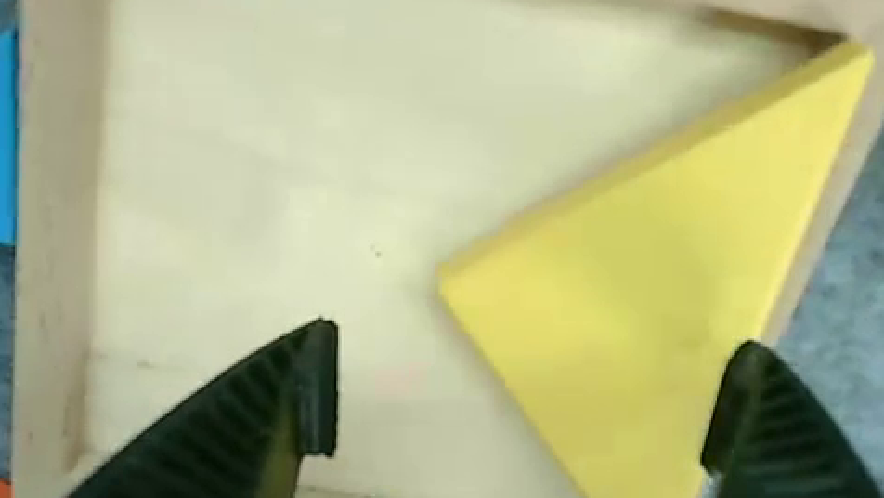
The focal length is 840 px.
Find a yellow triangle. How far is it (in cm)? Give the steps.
Pixel: (671, 300)
Opposite edges: (516, 217), (768, 321)
Size in pixels = sqrt((768 - 516)**2 + (321 - 217)**2) = 273 px
True size ~ 4.3 cm
Distance from the camera = focal length * true size / size in pixels = 840 * 4.3 / 273 = 13.2 cm
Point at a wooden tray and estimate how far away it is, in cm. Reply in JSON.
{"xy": [62, 112], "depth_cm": 12.2}
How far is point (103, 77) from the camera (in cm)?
12.3
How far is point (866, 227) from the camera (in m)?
0.14
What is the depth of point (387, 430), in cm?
15.1
